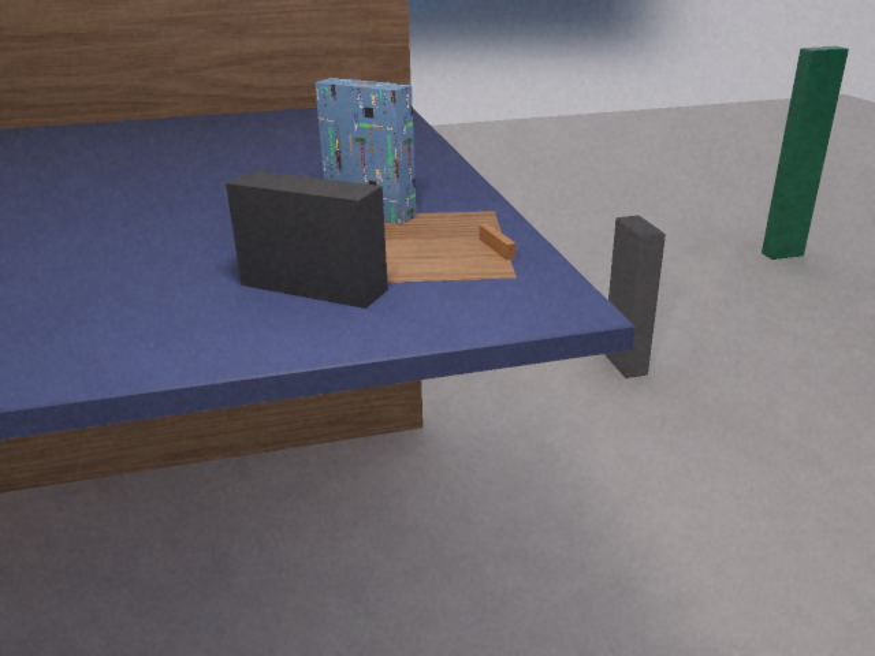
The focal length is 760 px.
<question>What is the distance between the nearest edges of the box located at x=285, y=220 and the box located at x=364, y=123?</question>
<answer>around 7 inches</answer>
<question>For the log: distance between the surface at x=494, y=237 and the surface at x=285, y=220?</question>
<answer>around 10 inches</answer>
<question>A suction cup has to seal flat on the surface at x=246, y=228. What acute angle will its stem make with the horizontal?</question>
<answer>around 0 deg</answer>
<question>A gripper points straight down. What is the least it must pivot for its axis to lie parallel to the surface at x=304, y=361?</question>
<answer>around 89 deg</answer>
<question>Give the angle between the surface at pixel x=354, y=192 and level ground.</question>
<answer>around 1 deg</answer>
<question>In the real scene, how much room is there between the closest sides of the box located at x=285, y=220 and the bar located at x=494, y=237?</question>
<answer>around 6 inches</answer>
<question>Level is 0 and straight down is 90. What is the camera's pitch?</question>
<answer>around 28 deg</answer>
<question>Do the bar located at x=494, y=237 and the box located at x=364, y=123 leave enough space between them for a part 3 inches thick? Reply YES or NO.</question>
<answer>YES</answer>
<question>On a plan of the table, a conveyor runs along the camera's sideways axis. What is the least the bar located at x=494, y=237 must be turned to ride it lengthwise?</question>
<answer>around 67 deg</answer>
